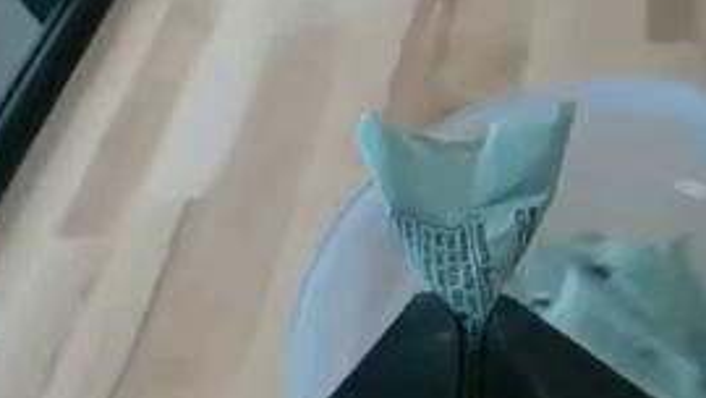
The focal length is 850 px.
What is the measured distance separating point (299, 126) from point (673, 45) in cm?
15.2

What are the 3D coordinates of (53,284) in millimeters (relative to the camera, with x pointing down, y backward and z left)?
(36, -368, 128)

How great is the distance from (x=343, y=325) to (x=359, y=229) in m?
0.021

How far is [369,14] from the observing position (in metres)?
0.385

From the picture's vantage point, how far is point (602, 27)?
0.312m

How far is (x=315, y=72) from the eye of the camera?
37.7 cm

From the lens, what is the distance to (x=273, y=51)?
402 millimetres

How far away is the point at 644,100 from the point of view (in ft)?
0.561

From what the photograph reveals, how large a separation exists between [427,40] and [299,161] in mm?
74

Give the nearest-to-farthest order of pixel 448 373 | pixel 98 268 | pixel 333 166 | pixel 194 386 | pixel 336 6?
pixel 448 373 < pixel 194 386 < pixel 333 166 < pixel 98 268 < pixel 336 6

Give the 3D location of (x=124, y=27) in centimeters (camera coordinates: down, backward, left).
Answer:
(-9.7, -48.4, 12.9)

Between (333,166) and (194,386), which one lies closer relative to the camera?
(194,386)

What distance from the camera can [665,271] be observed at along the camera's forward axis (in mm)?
164

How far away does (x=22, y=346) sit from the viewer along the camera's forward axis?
1.160ft

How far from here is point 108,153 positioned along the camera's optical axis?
411 millimetres

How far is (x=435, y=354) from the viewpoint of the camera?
85 millimetres

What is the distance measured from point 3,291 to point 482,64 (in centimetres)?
23.2

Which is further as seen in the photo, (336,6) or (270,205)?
(336,6)

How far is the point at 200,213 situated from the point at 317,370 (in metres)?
0.191

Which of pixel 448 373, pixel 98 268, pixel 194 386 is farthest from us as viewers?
pixel 98 268

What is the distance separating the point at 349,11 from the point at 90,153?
0.472 ft

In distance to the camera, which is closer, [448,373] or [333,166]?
[448,373]

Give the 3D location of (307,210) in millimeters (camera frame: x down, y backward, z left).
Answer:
(4, -324, 17)
